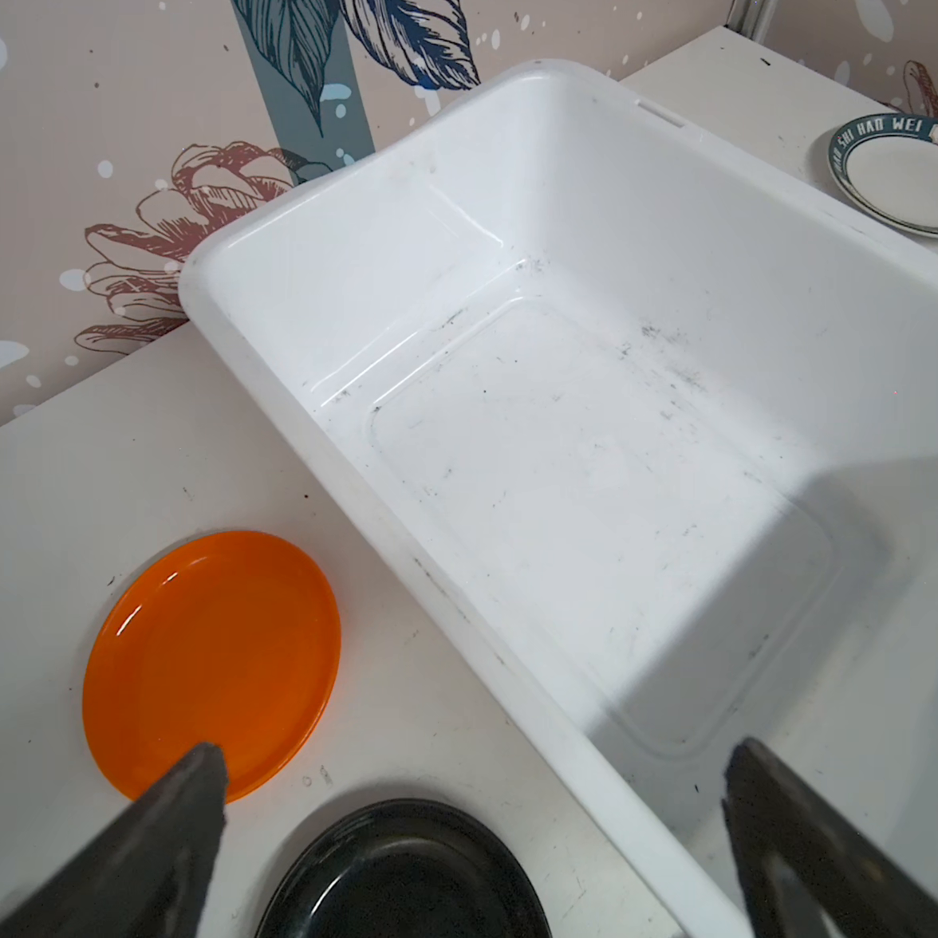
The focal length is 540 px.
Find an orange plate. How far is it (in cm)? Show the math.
Position in the image: (213, 661)
Edge pixels: (88, 663), (336, 667)
Apparent size = √((336 − 88)² + (667 − 663)²) = 248 px
True size ≈ 14.9 cm
Depth = focal length × true size / apparent size = 540 × 14.9 / 248 = 32.4 cm
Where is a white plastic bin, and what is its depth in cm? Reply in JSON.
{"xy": [744, 478], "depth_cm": 39.0}
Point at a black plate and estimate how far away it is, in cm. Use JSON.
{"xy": [409, 874], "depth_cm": 27.8}
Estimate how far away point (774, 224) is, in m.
0.330
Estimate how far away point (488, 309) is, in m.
0.466
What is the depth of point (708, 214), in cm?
35.7
